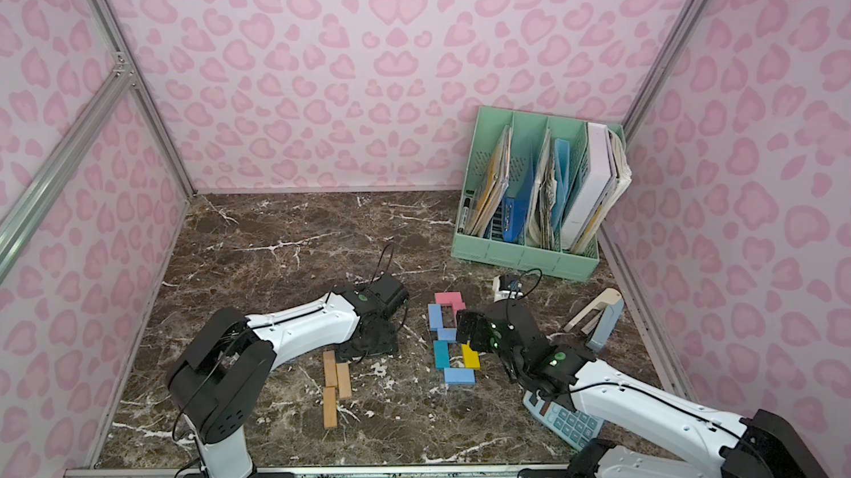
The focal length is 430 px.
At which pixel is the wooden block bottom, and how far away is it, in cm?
(330, 402), 85.2 cm
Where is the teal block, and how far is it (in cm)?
(441, 348), 92.0 cm
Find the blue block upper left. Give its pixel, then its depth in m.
(435, 310), 0.977 m
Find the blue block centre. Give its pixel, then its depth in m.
(452, 375), 0.880 m
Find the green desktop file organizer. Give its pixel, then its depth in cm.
(535, 193), 94.0 cm
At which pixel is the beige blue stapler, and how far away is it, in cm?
(600, 327), 92.3 cm
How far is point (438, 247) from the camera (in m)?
1.107
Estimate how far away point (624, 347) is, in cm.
92.8
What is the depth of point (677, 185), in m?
0.966
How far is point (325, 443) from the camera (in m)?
0.811
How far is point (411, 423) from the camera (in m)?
0.835
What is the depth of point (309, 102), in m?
1.070
